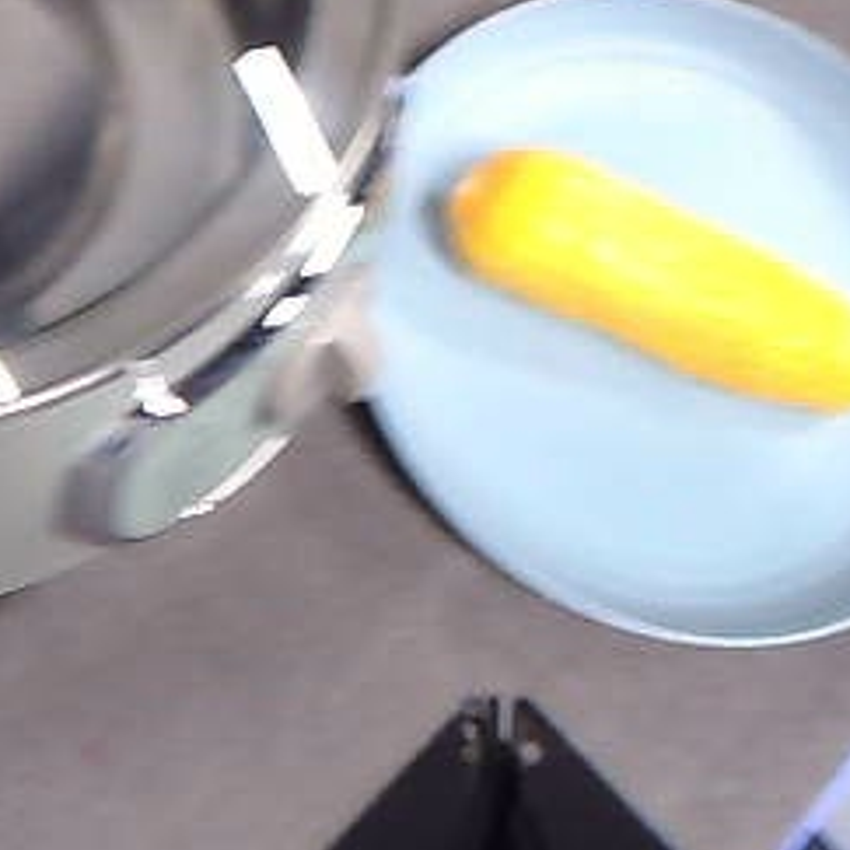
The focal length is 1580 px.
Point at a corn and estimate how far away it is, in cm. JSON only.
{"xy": [554, 229], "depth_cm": 42.1}
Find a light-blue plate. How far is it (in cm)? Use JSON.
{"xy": [676, 508], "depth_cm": 43.8}
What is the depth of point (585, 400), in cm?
44.1
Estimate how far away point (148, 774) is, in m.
0.39
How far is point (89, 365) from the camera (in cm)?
28.1
